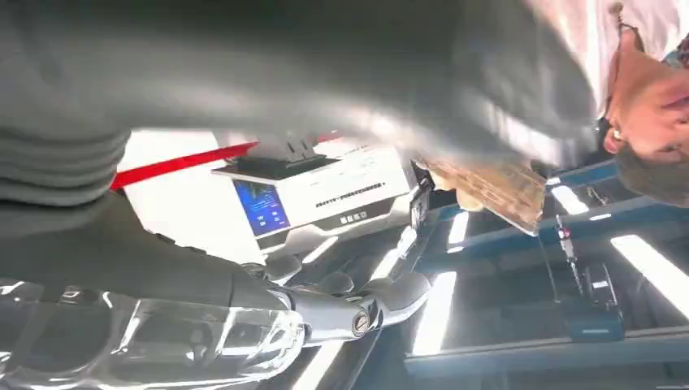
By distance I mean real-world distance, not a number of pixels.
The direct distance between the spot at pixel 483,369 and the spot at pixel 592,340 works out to 0.63 meters.
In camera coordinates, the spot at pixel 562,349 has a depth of 1.89 meters.
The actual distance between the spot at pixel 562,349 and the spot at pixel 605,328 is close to 0.26 meters.
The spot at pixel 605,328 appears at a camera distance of 1.73 meters.
